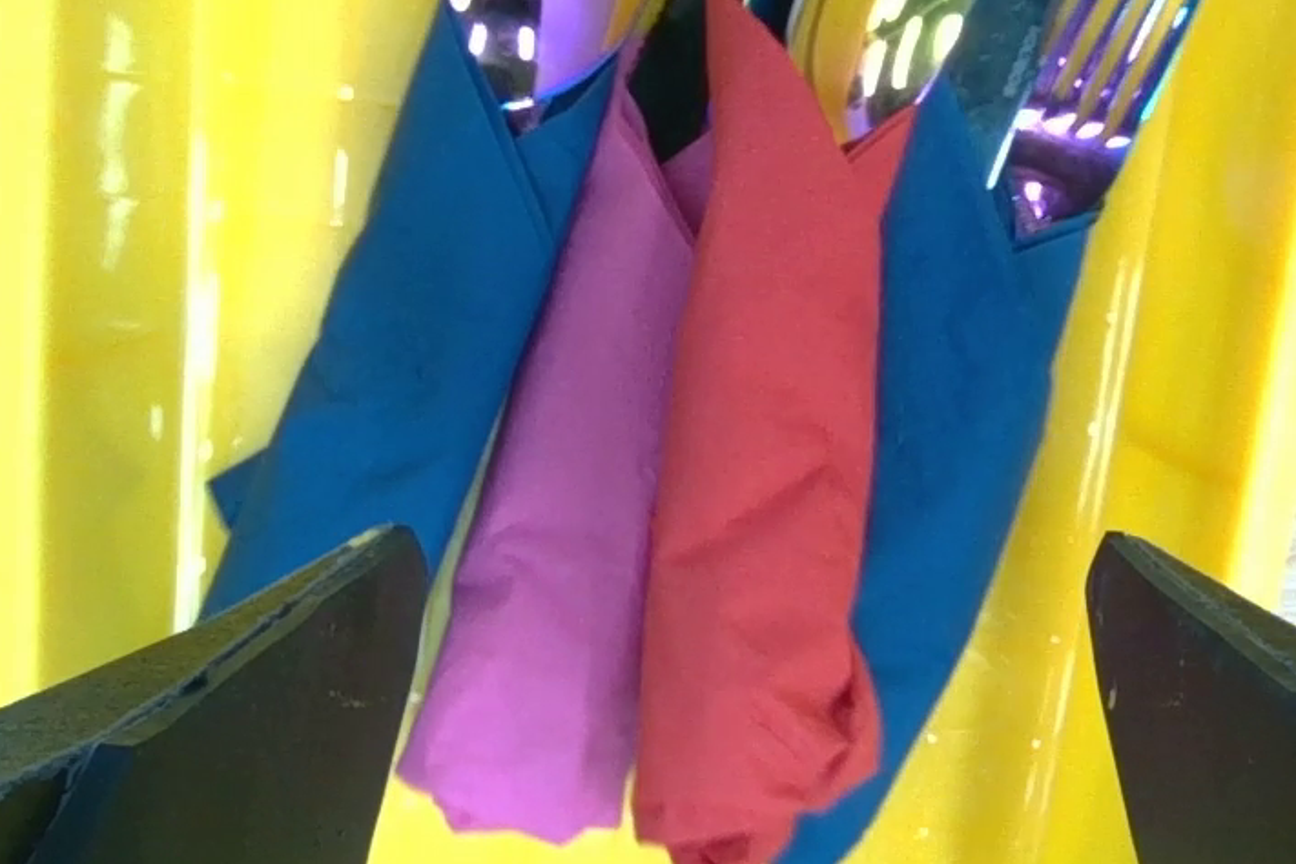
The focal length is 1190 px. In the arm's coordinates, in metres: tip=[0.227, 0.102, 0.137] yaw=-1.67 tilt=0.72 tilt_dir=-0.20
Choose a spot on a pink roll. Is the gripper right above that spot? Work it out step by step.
Pink roll: at (565, 542)
Spot straight below the gripper: (722, 441)
Error right in the image ≈ -0.033 m
Error up in the image ≈ -0.026 m
Image right, in the arm's axes = (cos(yaw), sin(yaw)) = (cos(-1.67), sin(-1.67)) = (-0.099, -0.995)
Image up, in the arm's axes = (-sin(yaw), cos(yaw)) = (0.995, -0.099)
Move = error right × image right + error up × image up = -0.033 × (-0.099, -0.995) + (-0.026) × (0.995, -0.099) = (-0.023, 0.035) m
Target = tip + move = (0.227, 0.102) + (-0.023, 0.035) = (0.204, 0.137) m
Distance to move = √((-0.023)² + 0.035²) = 0.042 m
Lined up (within 0.02 m)? 0.042 ≥ 0.02, so no
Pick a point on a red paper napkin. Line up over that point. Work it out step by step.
Red paper napkin: at (771, 432)
Spot straight below the gripper: (722, 441)
Error right in the image ≈ 0.010 m
Error up in the image ≈ 0.001 m
Image right, in the arm's axes = (cos(yaw), sin(yaw)) = (cos(-1.67), sin(-1.67)) = (-0.099, -0.995)
Image up, in the arm's axes = (-sin(yaw), cos(yaw)) = (0.995, -0.099)
Move = error right × image right + error up × image up = 0.010 × (-0.099, -0.995) + 0.001 × (0.995, -0.099) = (0.000, -0.010) m
Target = tip + move = (0.227, 0.102) + (0.000, -0.010) = (0.227, 0.092) m
Distance to move = √(0.000² + (-0.010)²) = 0.010 m
Already lined up (within 0.02 m)? 0.010 < 0.02, so yes
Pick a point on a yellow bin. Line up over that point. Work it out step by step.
Yellow bin: at (1236, 405)
Spot straight below the gripper: (722, 441)
Error right in the image ≈ 0.104 m
Error up in the image ≈ 0.007 m
Image right, in the arm's axes = (cos(yaw), sin(yaw)) = (cos(-1.67), sin(-1.67)) = (-0.099, -0.995)
Image up, in the arm's axes = (-sin(yaw), cos(yaw)) = (0.995, -0.099)
Move = error right × image right + error up × image up = 0.104 × (-0.099, -0.995) + 0.007 × (0.995, -0.099) = (-0.003, -0.104) m
Target = tip + move = (0.227, 0.102) + (-0.003, -0.104) = (0.224, -0.002) m
Distance to move = √((-0.003)² + (-0.104)²) = 0.104 m
Already lined up (within 0.02 m)? 0.104 ≥ 0.02, so no
